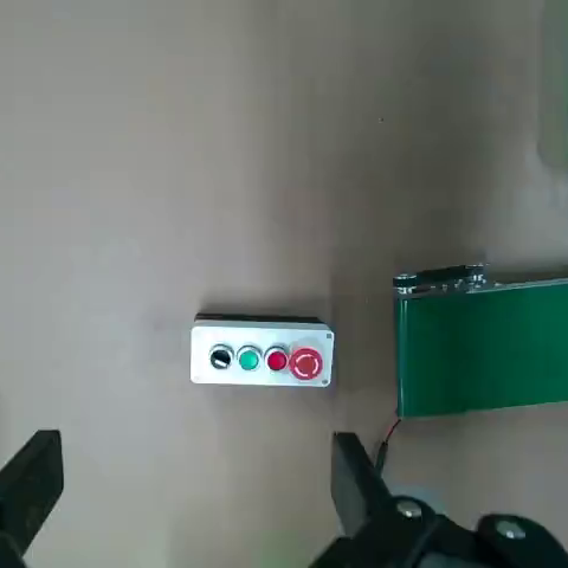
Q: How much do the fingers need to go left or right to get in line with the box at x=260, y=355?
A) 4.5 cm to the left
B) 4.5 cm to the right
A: B)
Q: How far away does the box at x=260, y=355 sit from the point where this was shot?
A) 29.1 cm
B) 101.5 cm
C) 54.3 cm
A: C)
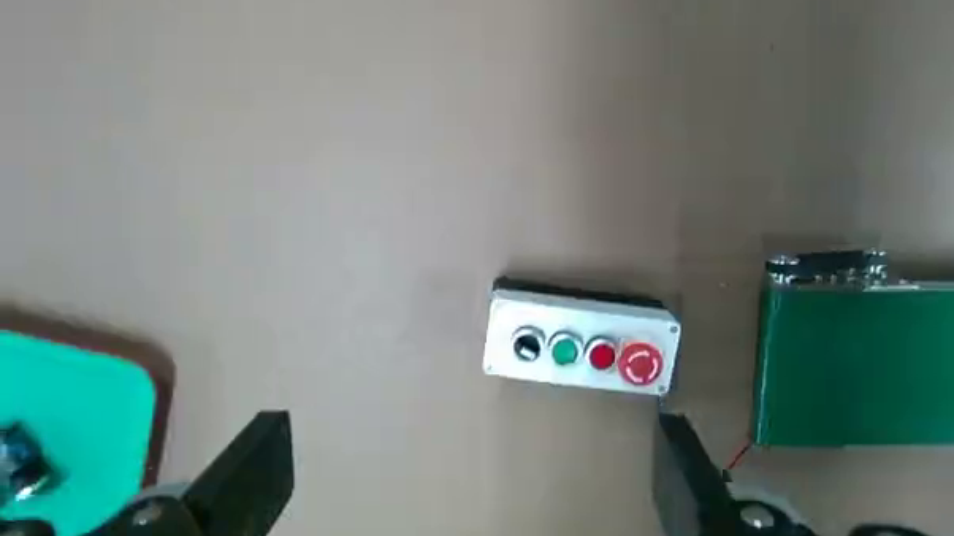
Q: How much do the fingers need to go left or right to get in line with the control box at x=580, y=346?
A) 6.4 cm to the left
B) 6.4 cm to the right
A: B)
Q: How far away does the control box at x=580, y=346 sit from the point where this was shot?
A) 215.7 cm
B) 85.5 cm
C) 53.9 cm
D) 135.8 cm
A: C)
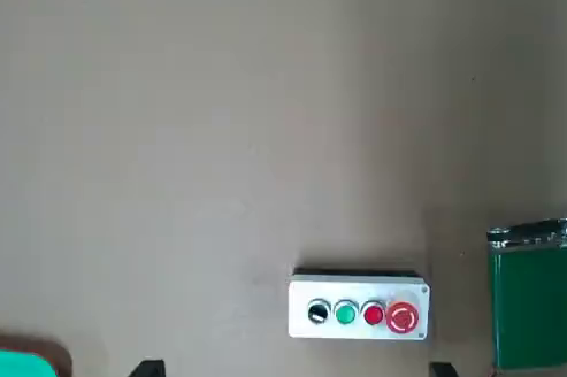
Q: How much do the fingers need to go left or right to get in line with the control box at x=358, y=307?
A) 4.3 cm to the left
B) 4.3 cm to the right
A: B)
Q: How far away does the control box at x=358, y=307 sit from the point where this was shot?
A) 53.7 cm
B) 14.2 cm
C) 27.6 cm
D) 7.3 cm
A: A)
